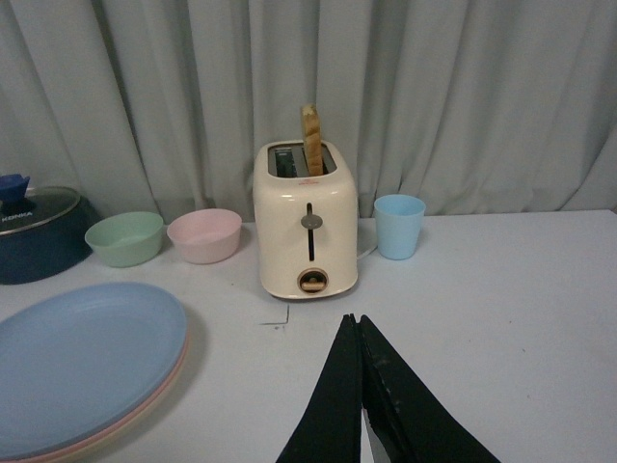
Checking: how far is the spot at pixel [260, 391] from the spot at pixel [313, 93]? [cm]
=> Somewhere around 41.9 cm.
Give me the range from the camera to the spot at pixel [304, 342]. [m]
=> About 0.446 m.
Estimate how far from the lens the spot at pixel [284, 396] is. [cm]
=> 38.1 cm or so.
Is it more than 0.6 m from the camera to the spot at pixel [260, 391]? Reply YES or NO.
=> NO
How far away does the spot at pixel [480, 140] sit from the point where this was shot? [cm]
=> Maybe 63.6 cm.
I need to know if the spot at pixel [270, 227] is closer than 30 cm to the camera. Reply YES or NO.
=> NO
